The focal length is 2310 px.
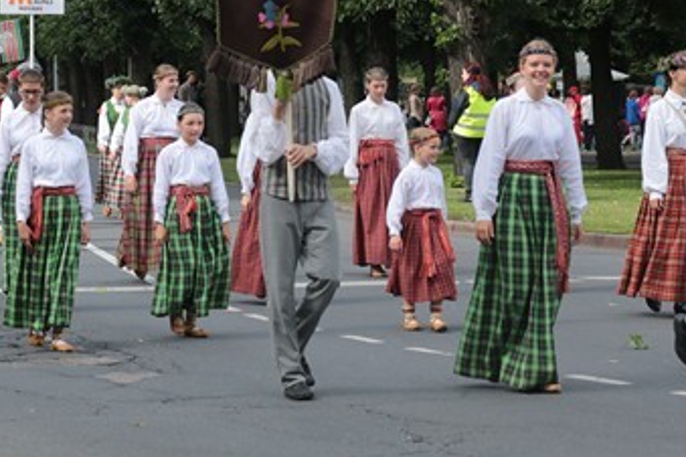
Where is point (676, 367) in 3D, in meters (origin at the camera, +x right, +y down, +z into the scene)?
(1.91, 0.79, 13.34)

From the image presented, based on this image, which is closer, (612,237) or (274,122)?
(274,122)

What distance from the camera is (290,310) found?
39.1 ft

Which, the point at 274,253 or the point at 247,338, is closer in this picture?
the point at 274,253

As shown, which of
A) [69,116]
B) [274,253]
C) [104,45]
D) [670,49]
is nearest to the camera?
[274,253]

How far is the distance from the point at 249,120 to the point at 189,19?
46977 millimetres

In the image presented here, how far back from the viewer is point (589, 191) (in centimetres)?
3706

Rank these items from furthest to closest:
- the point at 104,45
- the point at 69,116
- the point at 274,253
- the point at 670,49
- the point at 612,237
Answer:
the point at 104,45 > the point at 670,49 > the point at 612,237 > the point at 69,116 > the point at 274,253

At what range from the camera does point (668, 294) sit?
15.7 meters

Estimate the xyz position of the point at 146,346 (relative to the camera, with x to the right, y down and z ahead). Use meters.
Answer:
(-1.25, 0.76, 14.68)

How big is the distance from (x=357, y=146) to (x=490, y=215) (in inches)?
278

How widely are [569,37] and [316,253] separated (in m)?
38.4

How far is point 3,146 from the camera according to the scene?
15.6 m

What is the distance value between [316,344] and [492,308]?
251 cm

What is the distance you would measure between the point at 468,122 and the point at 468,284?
34.5ft

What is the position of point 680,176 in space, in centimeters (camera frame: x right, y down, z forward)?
(230, -35, 1585)

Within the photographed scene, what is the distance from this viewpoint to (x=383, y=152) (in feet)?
62.5

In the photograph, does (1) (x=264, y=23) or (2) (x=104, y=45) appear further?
(2) (x=104, y=45)

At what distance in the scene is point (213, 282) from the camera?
51.3 ft

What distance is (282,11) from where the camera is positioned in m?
12.5

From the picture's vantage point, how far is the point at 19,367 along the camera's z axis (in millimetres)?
13493

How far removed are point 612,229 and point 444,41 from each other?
1216 cm

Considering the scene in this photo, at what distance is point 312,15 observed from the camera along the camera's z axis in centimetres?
1251
